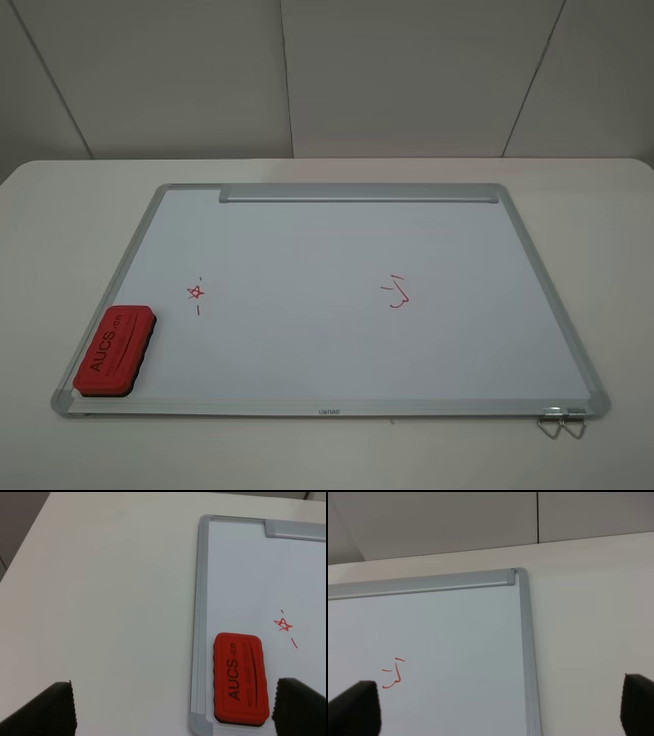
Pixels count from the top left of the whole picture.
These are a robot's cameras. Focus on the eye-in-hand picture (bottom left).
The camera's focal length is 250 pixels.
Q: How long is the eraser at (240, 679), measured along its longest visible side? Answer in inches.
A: 4.7
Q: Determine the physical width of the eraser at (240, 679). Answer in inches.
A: 2.6
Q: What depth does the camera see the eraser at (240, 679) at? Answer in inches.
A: 12.7
